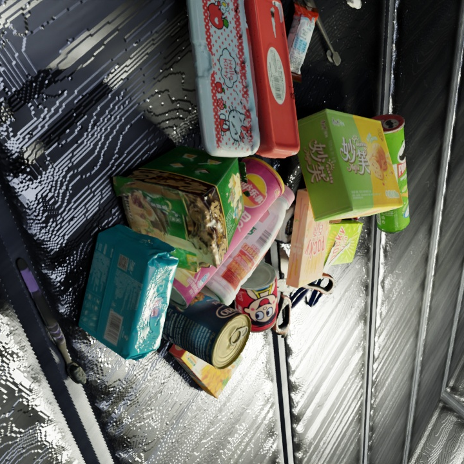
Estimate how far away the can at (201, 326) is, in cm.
75.7
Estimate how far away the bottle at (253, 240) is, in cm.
82.9
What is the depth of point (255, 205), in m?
0.720
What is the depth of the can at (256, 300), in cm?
90.2
